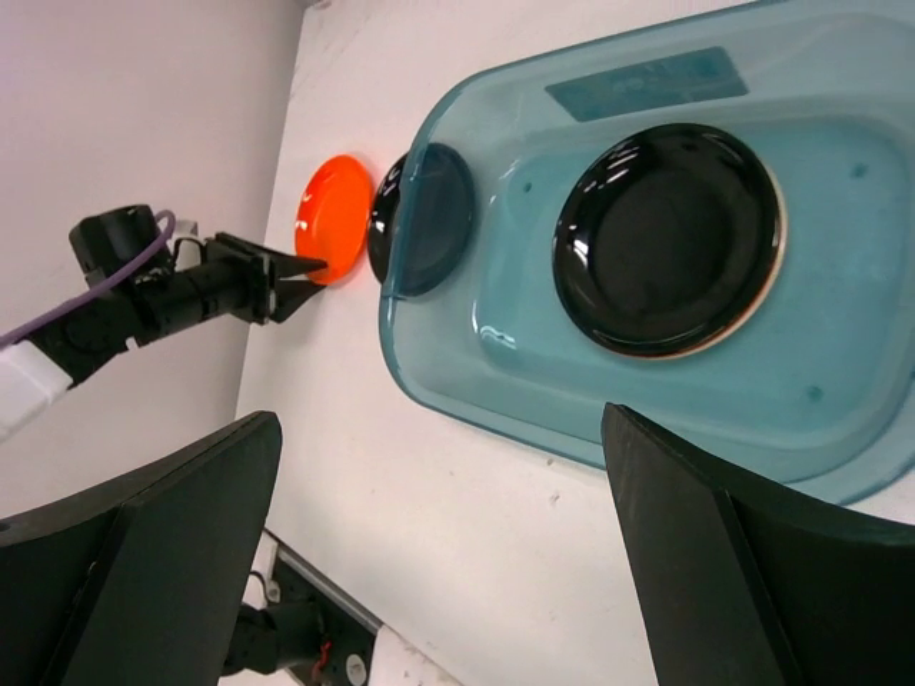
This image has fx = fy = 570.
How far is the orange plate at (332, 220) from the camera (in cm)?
65.8
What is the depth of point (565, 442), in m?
0.333
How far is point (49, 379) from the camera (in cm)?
43.8
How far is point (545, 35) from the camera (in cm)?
47.7
